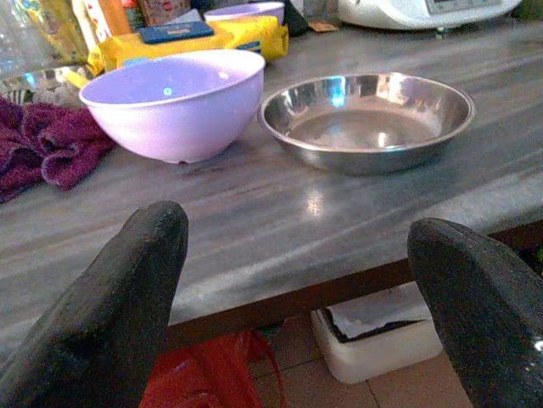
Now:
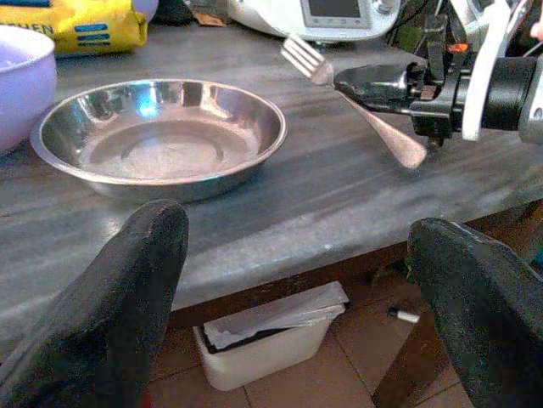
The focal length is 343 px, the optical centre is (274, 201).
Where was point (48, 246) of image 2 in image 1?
[299, 209]
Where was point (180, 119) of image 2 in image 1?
[356, 108]
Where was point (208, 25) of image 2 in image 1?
[323, 31]
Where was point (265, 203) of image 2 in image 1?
[464, 168]
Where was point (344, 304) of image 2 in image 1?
hidden
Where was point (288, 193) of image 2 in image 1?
[481, 159]
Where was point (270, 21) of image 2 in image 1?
[392, 15]
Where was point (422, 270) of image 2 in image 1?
on the gripper
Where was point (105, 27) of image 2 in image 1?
[258, 43]
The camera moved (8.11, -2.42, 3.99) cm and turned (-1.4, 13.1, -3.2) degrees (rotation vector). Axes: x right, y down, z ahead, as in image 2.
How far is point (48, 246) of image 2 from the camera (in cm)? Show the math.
In image 1: (299, 209)
Lens distortion: small
Without the rotation = (299, 209) rotated by (1.4, -13.1, 3.2) degrees = (220, 200)
Parallax in x = 220 − 48 = 172 px
Pixels from centre = 220 − 274 = -54 px
Depth = (focal length × move right − pixels from centre × move ahead) ÷ parallax = (343 × 8.11 − (-54) × 3.99) ÷ 172 = (2781.73 − (-215.46)) ÷ 172 = 2997.19 ÷ 172 = 17.4 cm
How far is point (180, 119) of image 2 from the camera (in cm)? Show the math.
In image 1: (356, 108)
Lens distortion: small
Without the rotation = (356, 108) rotated by (1.4, -13.1, 3.2) degrees = (282, 104)
Parallax in x = 282 − 180 = 102 px
Pixels from centre = 282 − 274 = 8 px
Depth = (focal length × move right − pixels from centre × move ahead) ÷ parallax = (343 × 8.11 − 8 × 3.99) ÷ 102 = (2781.73 − 31.92) ÷ 102 = 2749.81 ÷ 102 = 27.0 cm
